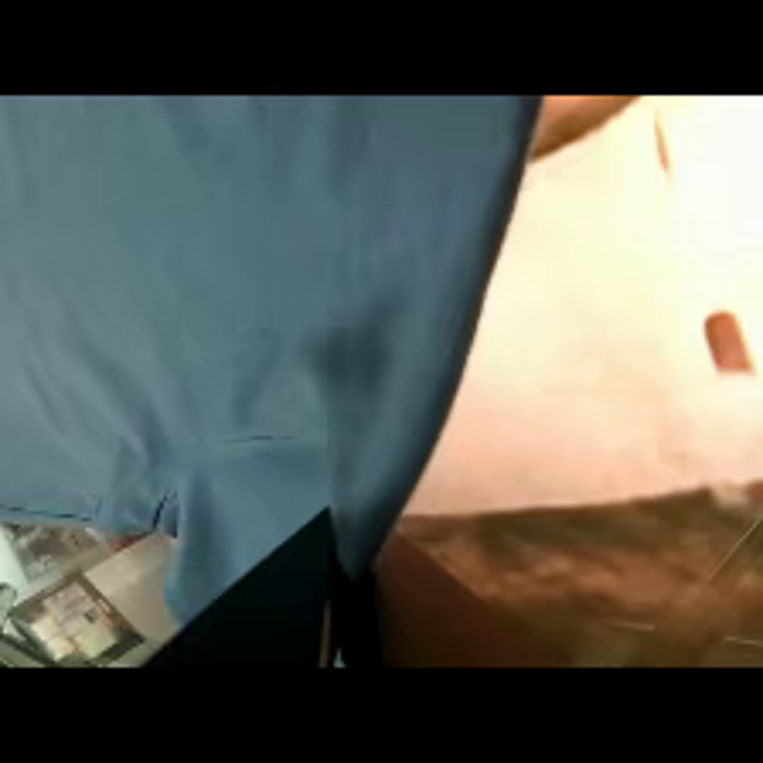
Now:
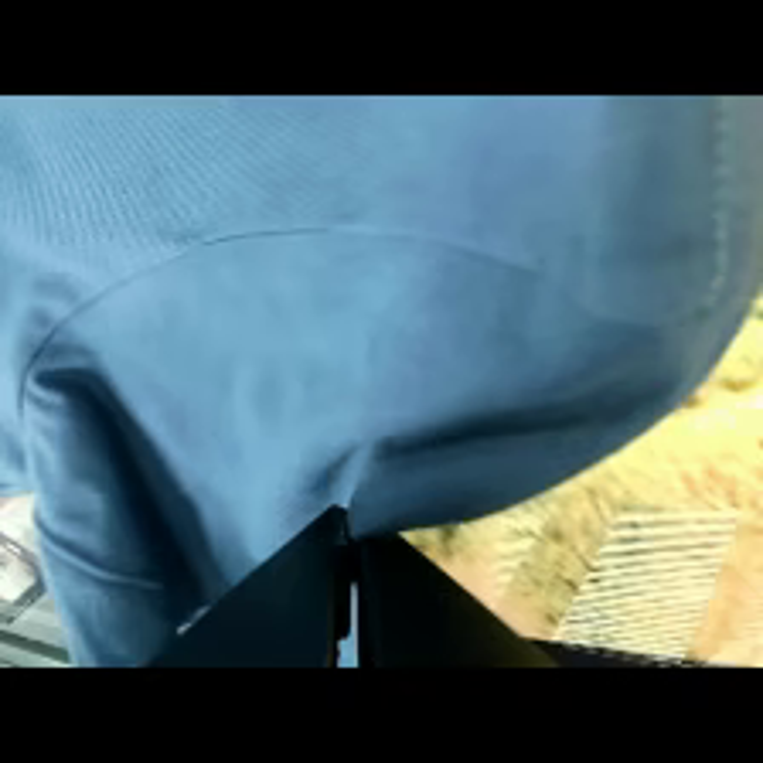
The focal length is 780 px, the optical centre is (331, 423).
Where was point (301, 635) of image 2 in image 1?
on the gripper
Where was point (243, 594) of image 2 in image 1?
on the gripper
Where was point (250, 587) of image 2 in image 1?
on the gripper
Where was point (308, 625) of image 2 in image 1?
on the gripper
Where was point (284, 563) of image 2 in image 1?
on the gripper
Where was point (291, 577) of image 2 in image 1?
on the gripper
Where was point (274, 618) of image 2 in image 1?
on the gripper
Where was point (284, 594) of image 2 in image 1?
on the gripper
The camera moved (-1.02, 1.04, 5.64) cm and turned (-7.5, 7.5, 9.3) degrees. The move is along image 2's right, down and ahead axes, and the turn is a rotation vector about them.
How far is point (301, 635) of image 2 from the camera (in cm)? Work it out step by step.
In image 1: it moves with the camera, so can't triangulate
Estimated depth ≈ 10.7 cm
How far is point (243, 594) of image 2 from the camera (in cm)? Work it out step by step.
In image 1: it moves with the camera, so can't triangulate
Estimated depth ≈ 11.9 cm
